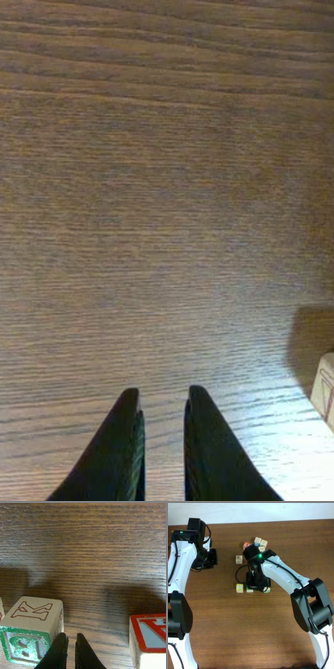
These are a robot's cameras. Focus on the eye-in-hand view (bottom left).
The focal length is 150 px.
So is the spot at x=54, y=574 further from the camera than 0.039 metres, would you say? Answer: Yes.
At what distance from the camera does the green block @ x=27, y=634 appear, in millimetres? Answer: Roughly 75 millimetres.
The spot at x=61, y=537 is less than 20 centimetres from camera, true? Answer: Yes.
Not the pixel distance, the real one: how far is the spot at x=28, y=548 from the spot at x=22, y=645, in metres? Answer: Roughly 0.055 metres.
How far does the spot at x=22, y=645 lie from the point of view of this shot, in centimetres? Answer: Roughly 7.9 centimetres.
